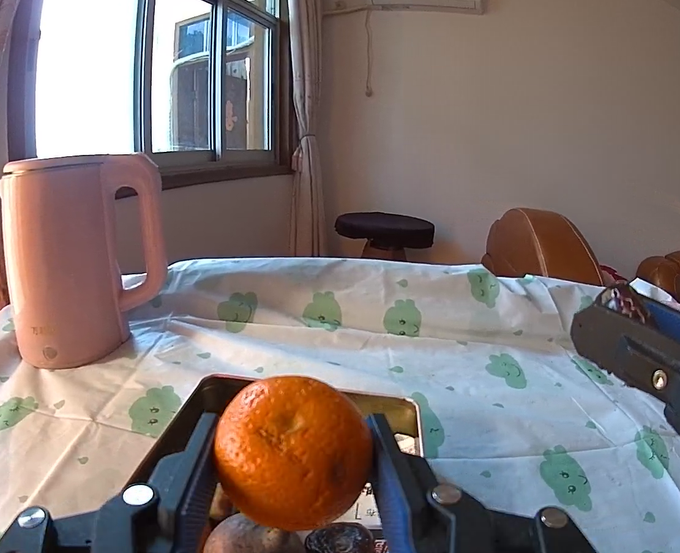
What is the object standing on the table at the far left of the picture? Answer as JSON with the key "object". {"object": "pink kettle"}
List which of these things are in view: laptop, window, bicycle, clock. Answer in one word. Window
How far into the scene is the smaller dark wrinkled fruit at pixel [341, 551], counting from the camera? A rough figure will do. Approximately 6 inches.
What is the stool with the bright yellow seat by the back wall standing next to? The stool's seat is black or very dark, not bright yellow, and it stands near the curtain.
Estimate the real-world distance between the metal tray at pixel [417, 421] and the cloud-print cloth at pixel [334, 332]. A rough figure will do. Approximately 8 inches.
